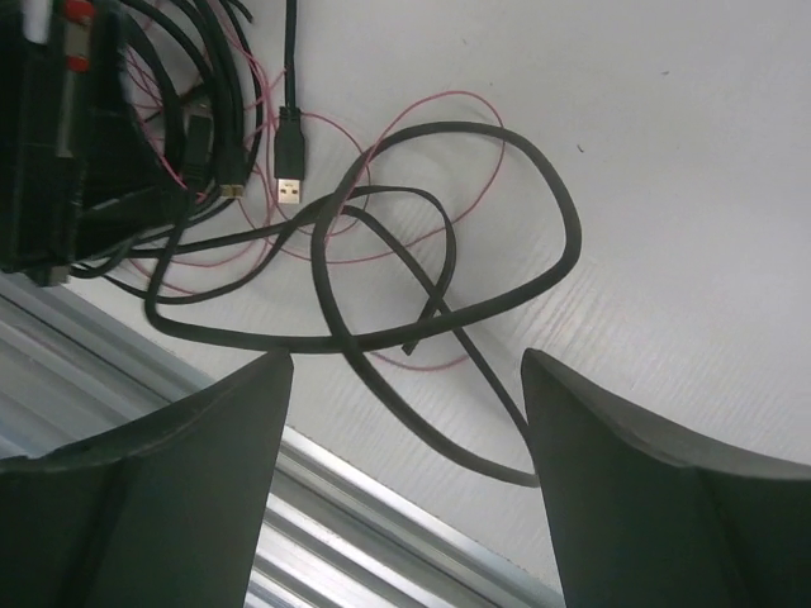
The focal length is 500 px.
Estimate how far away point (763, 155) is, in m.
0.238
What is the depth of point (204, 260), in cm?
27.5
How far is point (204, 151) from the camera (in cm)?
25.7
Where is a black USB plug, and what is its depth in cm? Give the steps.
Position in the image: (288, 145)
Opposite edges: (290, 108), (290, 204)
Size in the image = 204 − 108 = 96 px
Physical size ≈ 4.9 cm
Distance from the camera = focal length × physical size ÷ size in the image = 500 × 4.9 ÷ 96 = 25.5 cm
